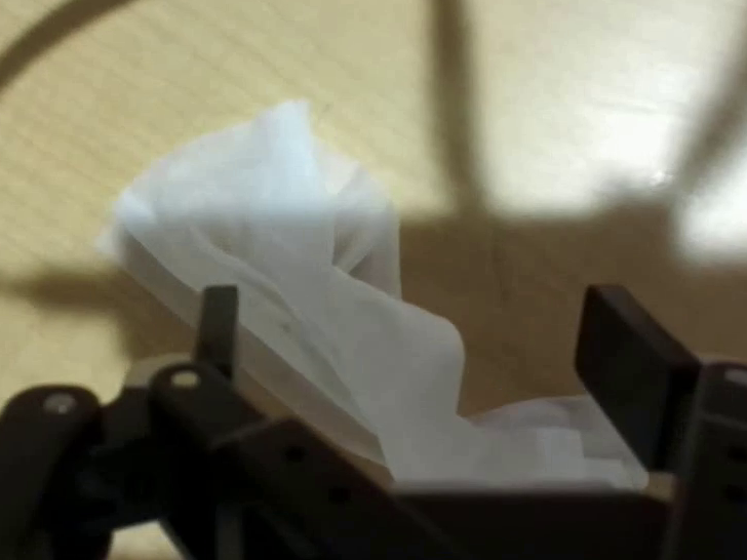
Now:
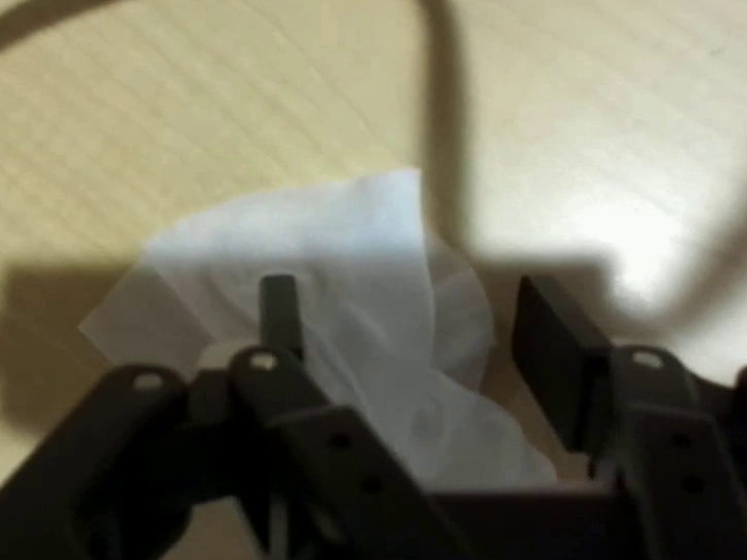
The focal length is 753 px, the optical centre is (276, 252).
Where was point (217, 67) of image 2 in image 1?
[181, 15]
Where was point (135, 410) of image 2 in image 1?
on the gripper
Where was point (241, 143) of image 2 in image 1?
[211, 78]
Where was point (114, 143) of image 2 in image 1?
[105, 95]
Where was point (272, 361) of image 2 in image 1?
on the gripper
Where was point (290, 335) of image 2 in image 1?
on the gripper
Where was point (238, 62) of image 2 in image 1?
[198, 7]
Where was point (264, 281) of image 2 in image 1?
moved
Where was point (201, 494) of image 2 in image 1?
on the gripper
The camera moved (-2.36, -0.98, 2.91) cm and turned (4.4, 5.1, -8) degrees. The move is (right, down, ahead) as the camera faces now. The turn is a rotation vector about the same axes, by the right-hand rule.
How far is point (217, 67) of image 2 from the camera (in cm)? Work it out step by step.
Same point in image 1: (181, 15)
Lens distortion: small
Without the rotation = (181, 15) rotated by (-4.4, -5.1, 8) degrees = (145, 59)
Disparity in x = 145 - 217 = -72 px
Pixels from centre = 145 - 276 = -131 px
Depth = (focal length × move right - pixels from centre × move ahead) / disparity = (753 × (-2.36) - (-131) × 2.91) / (-72) = (-1777.08 - (-381.21)) / (-72) = -1395.87 / (-72) = 19.4 cm
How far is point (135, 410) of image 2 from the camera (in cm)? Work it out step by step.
Same point in image 1: it moves with the camera, so can't triangulate
Depth by eye ≈ 11.1 cm
